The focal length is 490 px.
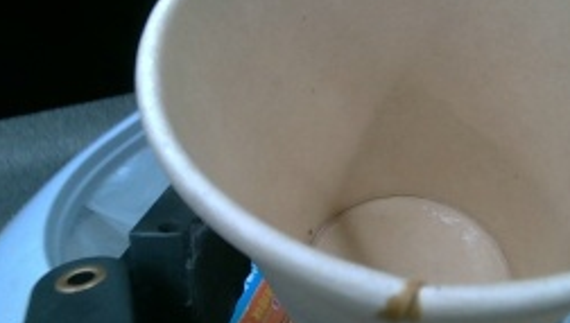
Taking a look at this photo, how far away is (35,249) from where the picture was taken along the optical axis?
6.81 inches

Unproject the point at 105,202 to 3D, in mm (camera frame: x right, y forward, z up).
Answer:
(-71, 210, -16)

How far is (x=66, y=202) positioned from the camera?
19.5 cm

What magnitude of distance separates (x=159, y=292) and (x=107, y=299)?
0.011 metres

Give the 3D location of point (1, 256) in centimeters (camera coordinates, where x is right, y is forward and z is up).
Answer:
(-9.0, 17.5, -3.0)

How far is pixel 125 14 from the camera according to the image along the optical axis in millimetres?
1395

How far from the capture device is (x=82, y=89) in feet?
5.067

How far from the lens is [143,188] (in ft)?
0.725

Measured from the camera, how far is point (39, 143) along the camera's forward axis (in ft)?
5.255

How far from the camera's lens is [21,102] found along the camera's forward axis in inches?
61.15

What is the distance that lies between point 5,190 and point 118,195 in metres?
1.450

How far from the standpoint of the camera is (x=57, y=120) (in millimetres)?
1662

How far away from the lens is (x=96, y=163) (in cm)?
20.9

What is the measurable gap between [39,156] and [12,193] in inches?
5.34

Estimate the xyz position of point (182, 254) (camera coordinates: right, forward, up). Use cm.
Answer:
(-1.4, 7.1, -1.3)

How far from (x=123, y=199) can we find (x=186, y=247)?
0.502ft
